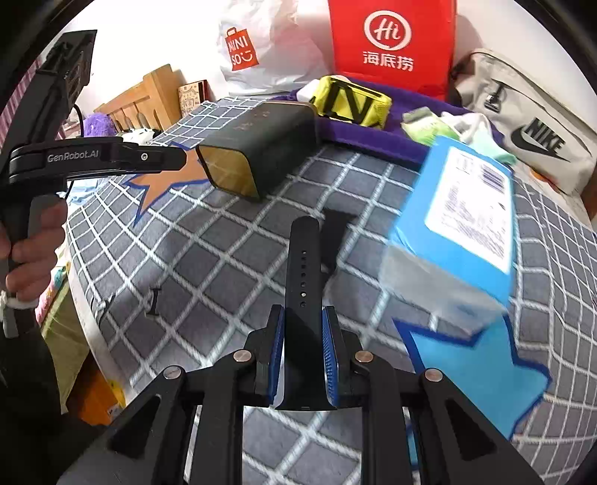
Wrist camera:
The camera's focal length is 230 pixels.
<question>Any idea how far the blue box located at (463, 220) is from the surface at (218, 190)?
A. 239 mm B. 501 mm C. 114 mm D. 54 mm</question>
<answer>A</answer>
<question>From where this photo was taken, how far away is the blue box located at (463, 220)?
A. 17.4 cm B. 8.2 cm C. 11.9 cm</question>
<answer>C</answer>
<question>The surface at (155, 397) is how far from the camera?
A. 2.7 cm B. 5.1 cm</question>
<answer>B</answer>
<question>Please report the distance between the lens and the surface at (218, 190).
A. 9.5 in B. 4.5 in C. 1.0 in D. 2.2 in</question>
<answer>A</answer>
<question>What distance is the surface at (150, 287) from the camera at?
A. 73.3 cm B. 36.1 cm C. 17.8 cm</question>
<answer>C</answer>
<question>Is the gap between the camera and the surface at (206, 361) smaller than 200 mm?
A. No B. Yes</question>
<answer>B</answer>
